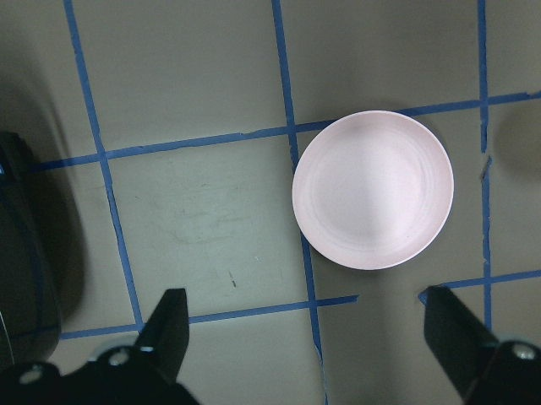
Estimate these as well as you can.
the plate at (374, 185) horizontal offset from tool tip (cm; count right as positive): 10.5
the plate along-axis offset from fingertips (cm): 35.4
